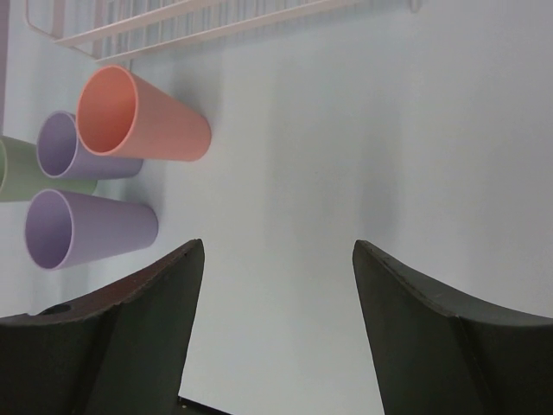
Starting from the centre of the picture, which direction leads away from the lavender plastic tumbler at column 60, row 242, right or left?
Right.

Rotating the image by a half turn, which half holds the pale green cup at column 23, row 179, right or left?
Right.

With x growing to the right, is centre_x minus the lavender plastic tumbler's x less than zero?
No.

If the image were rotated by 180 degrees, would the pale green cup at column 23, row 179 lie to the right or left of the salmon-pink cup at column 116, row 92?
Right.

